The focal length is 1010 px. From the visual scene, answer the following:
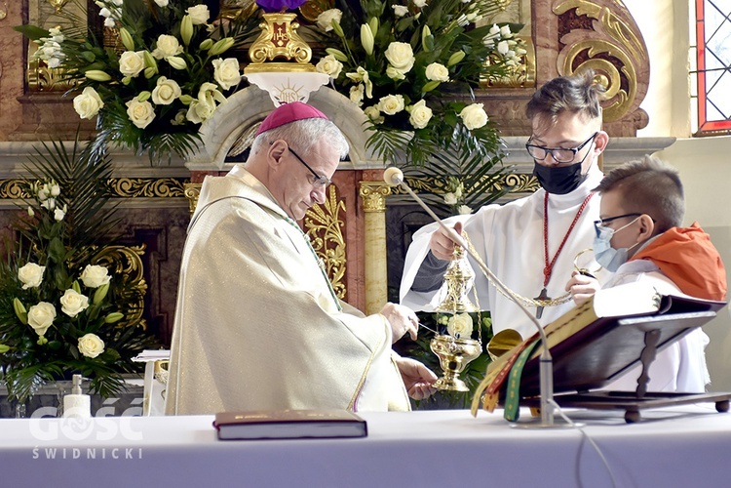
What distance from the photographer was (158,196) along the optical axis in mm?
5965

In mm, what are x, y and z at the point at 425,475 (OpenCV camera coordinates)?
(121, 468, 2051)

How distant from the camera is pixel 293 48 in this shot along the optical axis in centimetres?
546

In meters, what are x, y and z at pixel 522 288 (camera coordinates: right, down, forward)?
(0.69, 0.19, 4.43)

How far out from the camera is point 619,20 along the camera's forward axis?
6.31 metres

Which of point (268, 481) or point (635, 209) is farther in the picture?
point (635, 209)

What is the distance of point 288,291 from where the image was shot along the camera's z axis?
3270 mm

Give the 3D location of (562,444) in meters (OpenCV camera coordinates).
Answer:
(0.40, 0.41, 2.07)

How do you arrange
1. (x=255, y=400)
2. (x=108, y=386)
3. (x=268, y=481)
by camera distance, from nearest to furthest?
(x=268, y=481)
(x=255, y=400)
(x=108, y=386)

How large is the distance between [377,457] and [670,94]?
570 centimetres

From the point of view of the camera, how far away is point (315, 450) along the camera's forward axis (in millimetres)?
2051

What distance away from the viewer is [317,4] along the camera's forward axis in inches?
242

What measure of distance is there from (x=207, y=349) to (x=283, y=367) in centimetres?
27

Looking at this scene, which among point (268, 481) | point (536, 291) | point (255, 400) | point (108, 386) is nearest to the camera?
point (268, 481)

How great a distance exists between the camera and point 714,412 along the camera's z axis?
2.45 meters

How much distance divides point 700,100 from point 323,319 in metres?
4.75

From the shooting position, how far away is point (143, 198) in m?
5.95

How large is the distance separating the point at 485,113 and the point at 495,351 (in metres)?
3.22

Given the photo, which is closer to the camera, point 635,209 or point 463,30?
point 635,209

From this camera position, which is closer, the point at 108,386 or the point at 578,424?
the point at 578,424

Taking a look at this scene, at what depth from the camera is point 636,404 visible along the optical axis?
2.24 metres

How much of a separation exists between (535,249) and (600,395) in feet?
6.68

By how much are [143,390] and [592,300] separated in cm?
368
